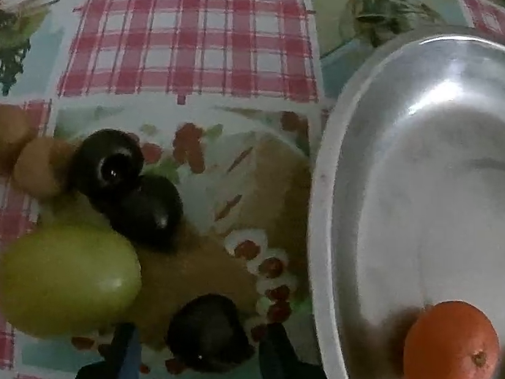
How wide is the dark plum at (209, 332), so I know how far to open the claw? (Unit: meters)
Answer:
0.026m
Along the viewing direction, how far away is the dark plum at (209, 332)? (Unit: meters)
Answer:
0.119m
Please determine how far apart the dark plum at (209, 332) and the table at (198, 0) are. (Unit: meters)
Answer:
0.162m
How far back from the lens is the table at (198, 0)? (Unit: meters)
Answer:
0.169m
